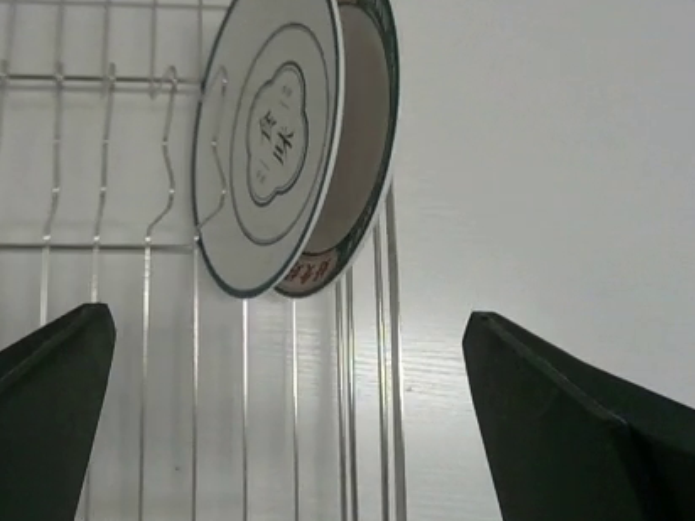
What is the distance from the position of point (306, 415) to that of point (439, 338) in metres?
0.101

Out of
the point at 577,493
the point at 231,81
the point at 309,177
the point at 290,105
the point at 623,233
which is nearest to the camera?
the point at 577,493

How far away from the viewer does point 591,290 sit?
1.547ft

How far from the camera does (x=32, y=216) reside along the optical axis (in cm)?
40.9

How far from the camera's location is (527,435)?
0.373 feet

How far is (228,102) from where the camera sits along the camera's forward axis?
0.393m

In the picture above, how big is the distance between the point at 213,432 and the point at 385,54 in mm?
253

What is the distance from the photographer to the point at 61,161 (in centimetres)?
41.7

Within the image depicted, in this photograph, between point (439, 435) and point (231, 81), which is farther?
point (439, 435)

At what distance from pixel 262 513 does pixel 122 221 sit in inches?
7.99

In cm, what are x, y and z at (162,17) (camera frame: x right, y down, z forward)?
(-12.8, -16.8, 44.2)

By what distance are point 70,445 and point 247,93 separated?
28.6 centimetres

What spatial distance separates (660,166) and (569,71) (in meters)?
0.095

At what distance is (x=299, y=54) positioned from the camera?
1.077 feet

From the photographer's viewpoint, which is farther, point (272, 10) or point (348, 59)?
point (272, 10)

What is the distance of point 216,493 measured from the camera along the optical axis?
0.408 m

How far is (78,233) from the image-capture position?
1.355 feet

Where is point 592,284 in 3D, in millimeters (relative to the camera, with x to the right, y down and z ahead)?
(168, 16, 473)

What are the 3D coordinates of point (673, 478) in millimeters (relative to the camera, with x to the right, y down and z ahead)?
(34, 22, 72)

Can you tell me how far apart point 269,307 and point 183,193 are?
9.4 centimetres

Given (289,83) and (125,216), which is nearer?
(289,83)

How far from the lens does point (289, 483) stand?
16.40 inches

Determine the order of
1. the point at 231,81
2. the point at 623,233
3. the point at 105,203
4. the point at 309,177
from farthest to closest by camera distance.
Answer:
the point at 623,233 → the point at 105,203 → the point at 231,81 → the point at 309,177
